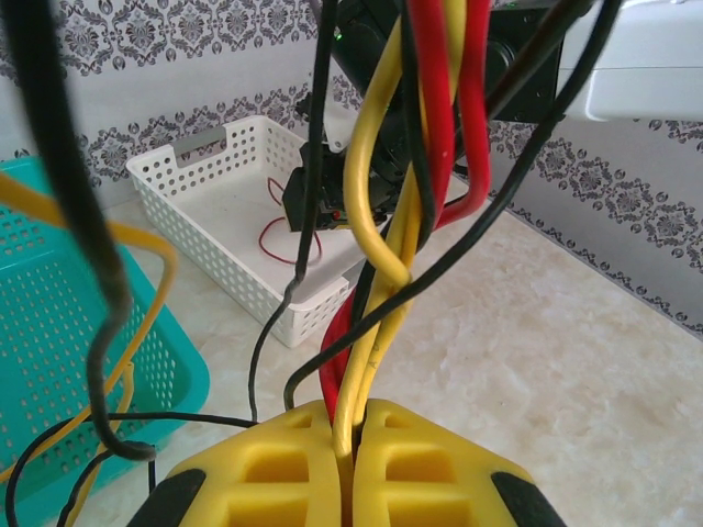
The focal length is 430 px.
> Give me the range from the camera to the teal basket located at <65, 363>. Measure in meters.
0.400 m or so.
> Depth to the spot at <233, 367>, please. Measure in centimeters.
That's 42.6 cm.
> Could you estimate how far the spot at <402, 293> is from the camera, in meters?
Its depth is about 0.067 m.
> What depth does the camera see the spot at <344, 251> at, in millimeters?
Roughly 556 mm.
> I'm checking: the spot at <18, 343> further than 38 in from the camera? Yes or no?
no
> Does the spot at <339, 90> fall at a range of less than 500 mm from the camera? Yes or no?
no
